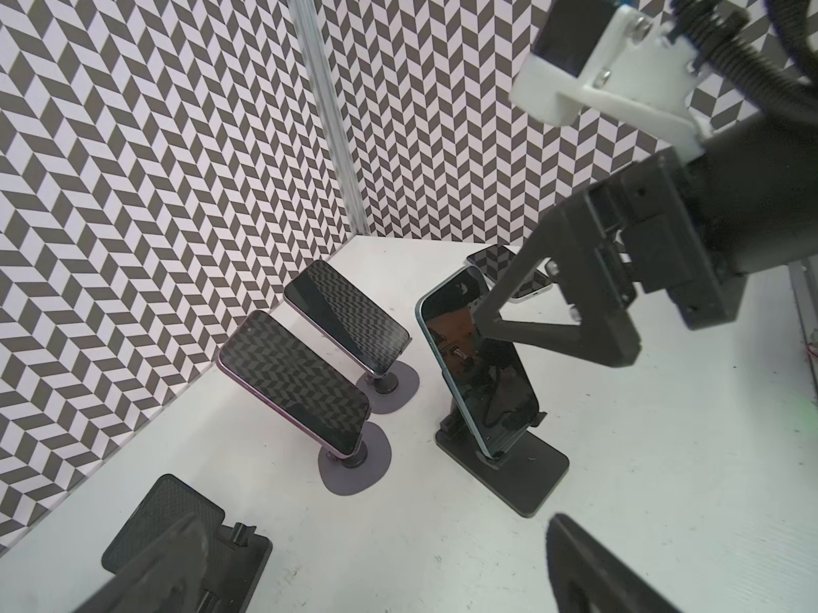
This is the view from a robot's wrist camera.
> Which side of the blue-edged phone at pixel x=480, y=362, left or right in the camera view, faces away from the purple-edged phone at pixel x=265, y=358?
right
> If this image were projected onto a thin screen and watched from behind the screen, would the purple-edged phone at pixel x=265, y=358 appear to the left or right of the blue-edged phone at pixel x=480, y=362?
right
